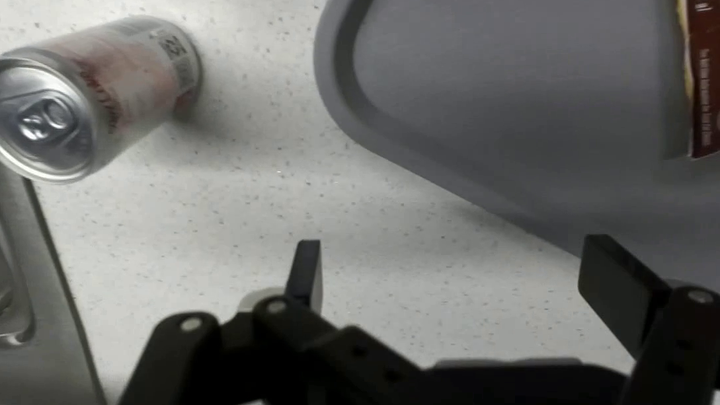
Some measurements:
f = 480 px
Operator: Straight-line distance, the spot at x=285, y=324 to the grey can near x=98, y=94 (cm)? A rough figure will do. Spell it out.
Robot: fourteen centimetres
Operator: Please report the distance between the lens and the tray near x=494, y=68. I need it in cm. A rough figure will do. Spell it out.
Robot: twenty-seven centimetres
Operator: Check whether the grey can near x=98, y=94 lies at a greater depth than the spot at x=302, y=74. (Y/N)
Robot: N
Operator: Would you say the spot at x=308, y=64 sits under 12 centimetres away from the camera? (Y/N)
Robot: N
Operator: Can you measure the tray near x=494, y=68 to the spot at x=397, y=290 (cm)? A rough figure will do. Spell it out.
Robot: seventeen centimetres
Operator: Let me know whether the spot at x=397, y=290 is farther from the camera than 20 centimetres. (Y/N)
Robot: Y
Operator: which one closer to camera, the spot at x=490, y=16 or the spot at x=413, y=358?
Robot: the spot at x=490, y=16
